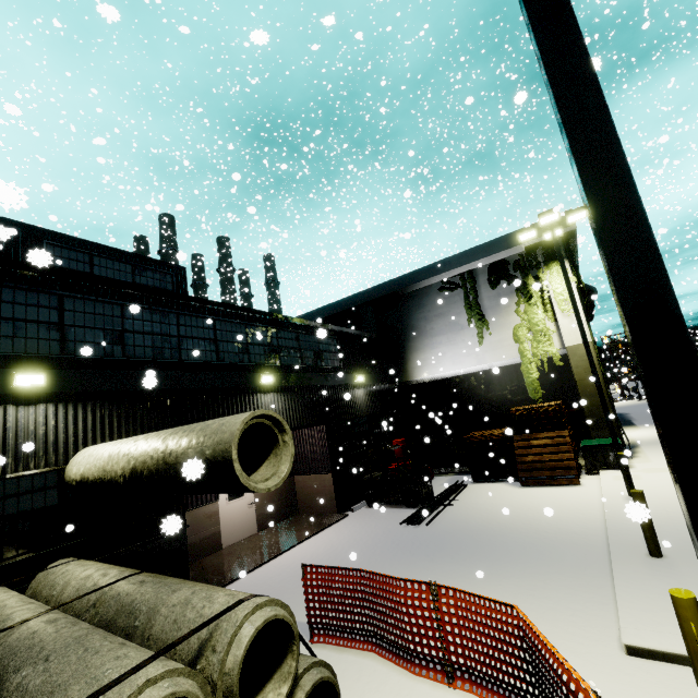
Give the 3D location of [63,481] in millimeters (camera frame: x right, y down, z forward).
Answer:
(-5794, 2692, 7090)

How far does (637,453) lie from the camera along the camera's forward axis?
1489 centimetres

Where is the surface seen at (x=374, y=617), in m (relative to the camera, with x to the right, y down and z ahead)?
(0.39, 4.11, 5.34)

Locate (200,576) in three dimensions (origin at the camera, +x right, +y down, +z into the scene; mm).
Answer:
(-4026, 6149, 9438)

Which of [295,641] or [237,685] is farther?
[295,641]

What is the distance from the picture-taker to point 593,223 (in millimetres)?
1602

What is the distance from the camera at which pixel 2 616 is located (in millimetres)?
4414

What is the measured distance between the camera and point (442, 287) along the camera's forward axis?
62.6 ft

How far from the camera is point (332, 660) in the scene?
5383 mm

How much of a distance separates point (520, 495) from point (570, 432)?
13.6 ft

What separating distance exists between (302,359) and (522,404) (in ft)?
44.6

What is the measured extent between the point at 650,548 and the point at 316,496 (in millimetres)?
10419

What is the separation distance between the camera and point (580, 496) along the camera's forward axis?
11008 millimetres

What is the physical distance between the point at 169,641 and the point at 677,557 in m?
8.36

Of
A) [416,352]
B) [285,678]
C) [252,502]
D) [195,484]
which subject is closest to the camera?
[285,678]

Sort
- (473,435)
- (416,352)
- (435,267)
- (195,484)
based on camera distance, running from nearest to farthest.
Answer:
(195,484) < (473,435) < (435,267) < (416,352)

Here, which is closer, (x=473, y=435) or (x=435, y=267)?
(x=473, y=435)

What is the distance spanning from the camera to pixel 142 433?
8.40 metres

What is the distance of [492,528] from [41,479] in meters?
10.6

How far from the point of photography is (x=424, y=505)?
40.8 ft

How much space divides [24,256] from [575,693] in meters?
14.1

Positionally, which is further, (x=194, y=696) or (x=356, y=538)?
(x=356, y=538)

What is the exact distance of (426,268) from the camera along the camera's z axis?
18641 mm
